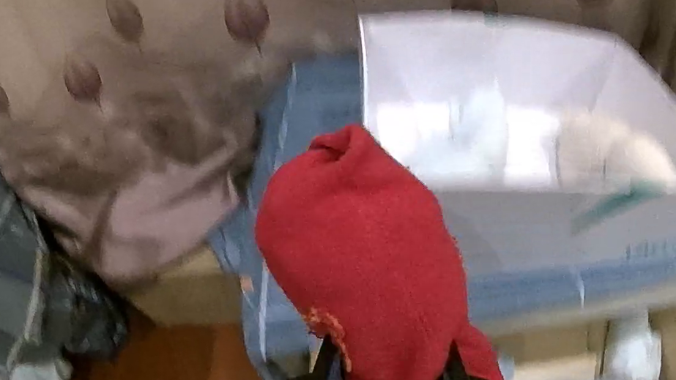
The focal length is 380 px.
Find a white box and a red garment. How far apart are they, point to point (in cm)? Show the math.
White box: at (423, 61), depth ≈ 35.8 cm
Red garment: at (351, 235), depth ≈ 10.3 cm
Gap across the image ≈ 19.3 cm
Depth gap = 35.8 - 10.3 = 25.5 cm
Straight-line distance = sqrt(gap across the image^2 + depth gap^2) = sqrt(19.3^2 + 25.5^2) = 32.0 cm
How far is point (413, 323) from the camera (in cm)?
10.1
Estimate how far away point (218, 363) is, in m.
0.69
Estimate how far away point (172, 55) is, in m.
0.37
